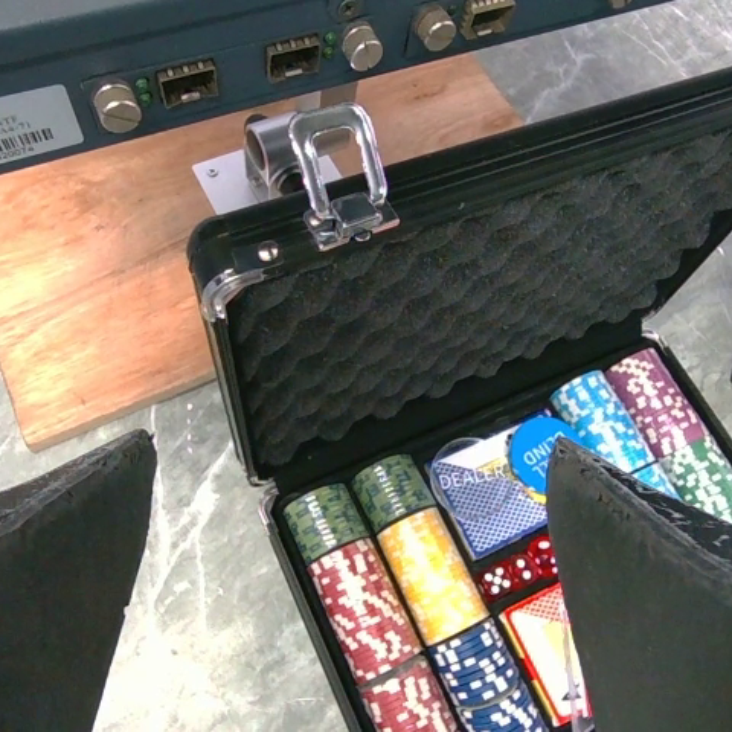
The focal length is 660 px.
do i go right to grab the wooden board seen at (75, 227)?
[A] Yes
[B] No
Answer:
B
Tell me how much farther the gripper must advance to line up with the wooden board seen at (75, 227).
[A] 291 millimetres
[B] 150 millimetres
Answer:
A
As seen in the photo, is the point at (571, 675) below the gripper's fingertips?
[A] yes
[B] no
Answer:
A
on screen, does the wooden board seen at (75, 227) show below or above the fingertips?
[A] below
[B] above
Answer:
B
